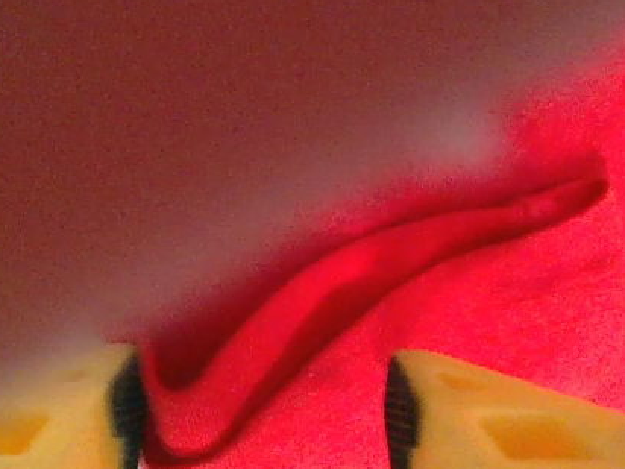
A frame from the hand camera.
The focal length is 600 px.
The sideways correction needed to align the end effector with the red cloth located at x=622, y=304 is 0.072m right.
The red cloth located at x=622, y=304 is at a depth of 0.119m.
